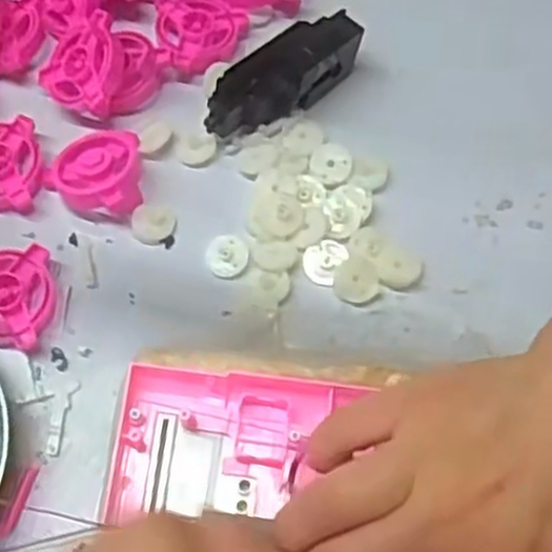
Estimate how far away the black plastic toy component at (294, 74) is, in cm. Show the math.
Edge pixels: (206, 130), (362, 26)
Physical size ≈ 10.3 cm
Size in the image = √((362 − 206)² + (130 − 26)²) = 187 px
Focal length ≈ 780 px
Depth = focal length × physical size / size in the image = 780 × 10.3 / 187 = 43.0 cm
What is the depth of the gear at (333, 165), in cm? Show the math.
Edge pixels: (330, 142), (330, 188)
Physical size ≈ 2.5 cm
Size in the image = 188 − 142 = 46 px
Depth = focal length × physical size / size in the image = 780 × 2.5 / 46 = 42.4 cm
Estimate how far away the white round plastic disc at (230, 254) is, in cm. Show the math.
Edge pixels: (204, 256), (250, 256)
Physical size ≈ 2.4 cm
Size in the image = 250 − 204 = 46 px
Depth = focal length × physical size / size in the image = 780 × 2.4 / 46 = 40.7 cm
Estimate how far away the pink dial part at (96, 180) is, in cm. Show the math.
Edge pixels: (50, 176), (141, 176)
Physical size ≈ 4.9 cm
Size in the image = 141 − 50 = 91 px
Depth = focal length × physical size / size in the image = 780 × 4.9 / 91 = 42.0 cm
